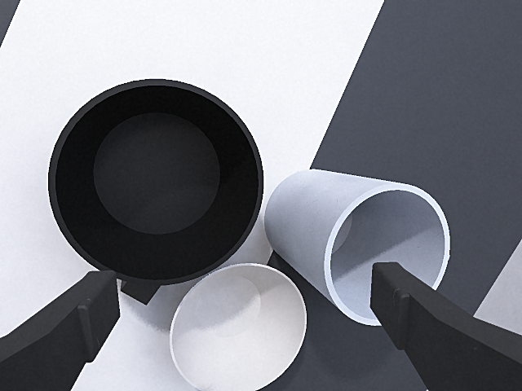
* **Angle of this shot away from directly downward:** 20°
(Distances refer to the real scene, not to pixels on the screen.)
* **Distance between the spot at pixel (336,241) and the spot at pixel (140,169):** 17 cm
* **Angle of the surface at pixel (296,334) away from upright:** 23°
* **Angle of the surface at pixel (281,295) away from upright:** 29°
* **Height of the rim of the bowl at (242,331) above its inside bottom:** 4 cm
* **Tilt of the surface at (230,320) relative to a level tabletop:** 0°
